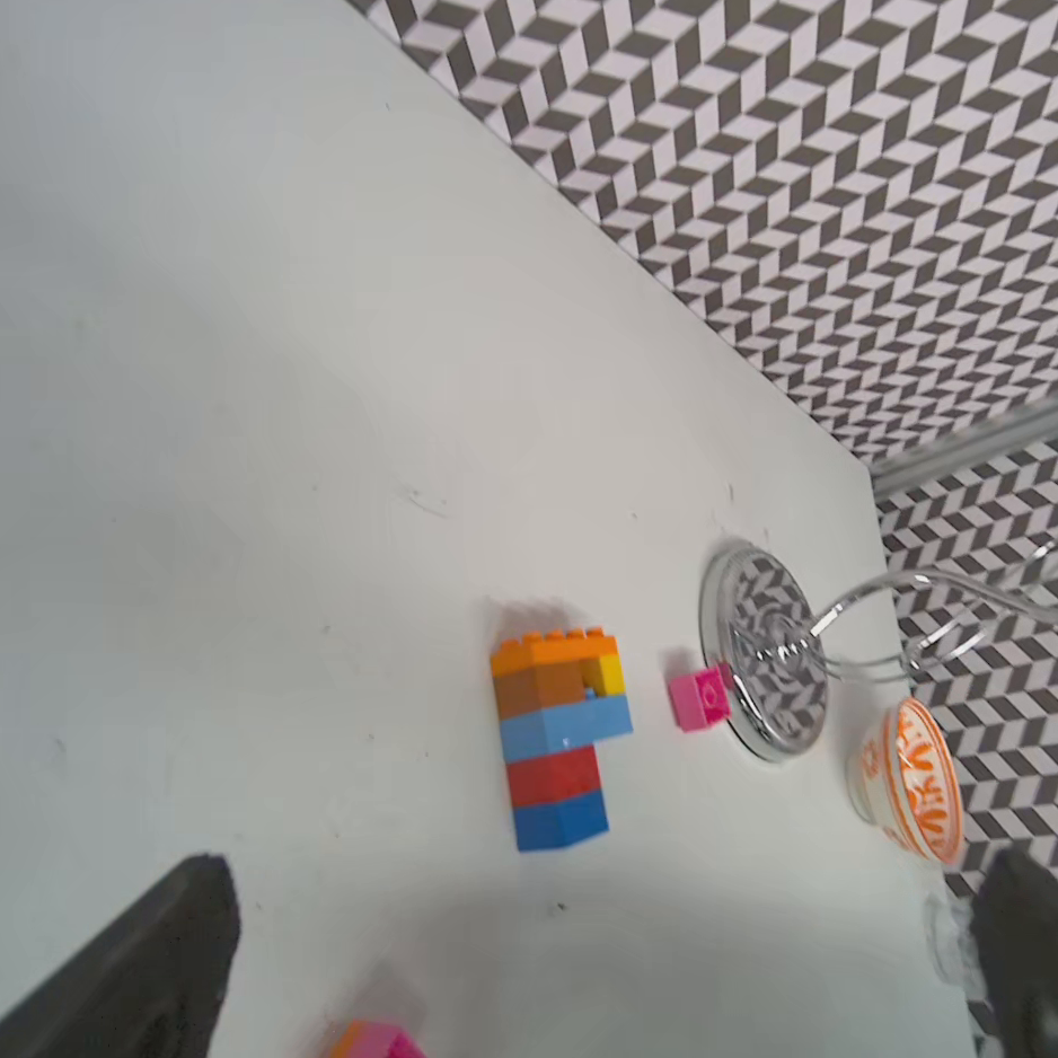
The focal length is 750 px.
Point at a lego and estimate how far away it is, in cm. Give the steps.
Location: (548, 778)
Edges: (509, 788), (597, 768)
Size in pixels = √((597 − 509)² + (788 − 768)²) = 90 px
True size ≈ 4.3 cm
Depth = focal length × true size / size in pixels = 750 × 4.3 / 90 = 35.8 cm
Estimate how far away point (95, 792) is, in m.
0.246
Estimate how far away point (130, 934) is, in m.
0.076
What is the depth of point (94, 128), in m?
0.323
